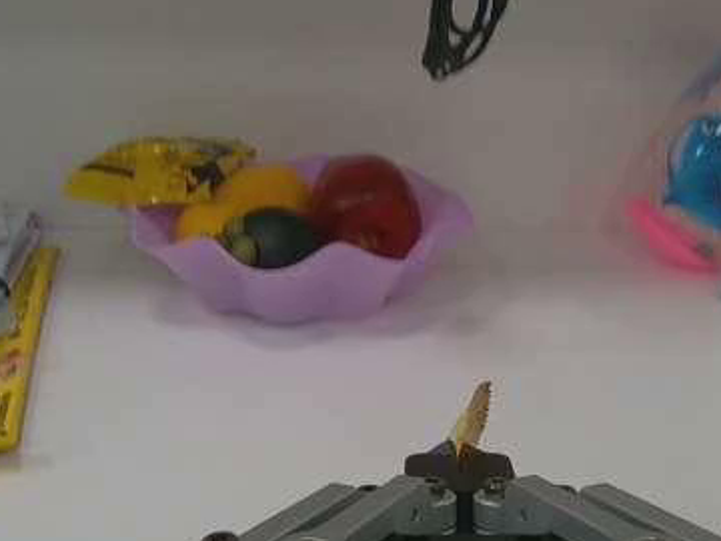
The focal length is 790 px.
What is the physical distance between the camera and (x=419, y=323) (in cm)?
45.1

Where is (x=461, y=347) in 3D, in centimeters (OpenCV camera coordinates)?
(5.6, 4.3, 42.7)

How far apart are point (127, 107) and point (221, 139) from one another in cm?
6.8

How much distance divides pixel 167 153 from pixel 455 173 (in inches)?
8.29

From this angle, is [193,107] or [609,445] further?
[193,107]

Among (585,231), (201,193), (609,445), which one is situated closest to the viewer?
(609,445)

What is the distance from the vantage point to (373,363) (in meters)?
0.407

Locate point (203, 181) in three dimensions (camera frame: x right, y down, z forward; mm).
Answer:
(-93, -53, 476)

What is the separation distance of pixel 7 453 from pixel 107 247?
0.242 meters

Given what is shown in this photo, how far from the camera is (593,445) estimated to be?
1.125 feet

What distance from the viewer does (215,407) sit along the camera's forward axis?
1.197ft

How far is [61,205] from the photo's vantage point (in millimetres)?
572

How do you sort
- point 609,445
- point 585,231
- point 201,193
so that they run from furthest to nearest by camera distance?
point 585,231 → point 201,193 → point 609,445

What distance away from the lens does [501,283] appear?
50.7 cm

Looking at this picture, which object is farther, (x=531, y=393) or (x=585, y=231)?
(x=585, y=231)

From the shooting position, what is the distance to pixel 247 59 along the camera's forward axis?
0.544 metres

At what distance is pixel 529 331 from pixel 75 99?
1.128ft

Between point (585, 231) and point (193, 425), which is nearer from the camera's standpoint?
point (193, 425)

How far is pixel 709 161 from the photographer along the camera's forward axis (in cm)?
48.6

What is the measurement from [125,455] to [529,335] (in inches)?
8.99

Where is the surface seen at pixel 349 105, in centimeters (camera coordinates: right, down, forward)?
(-0.7, -11.7, 55.9)

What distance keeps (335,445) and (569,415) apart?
0.114 meters

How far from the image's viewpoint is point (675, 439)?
0.347 meters
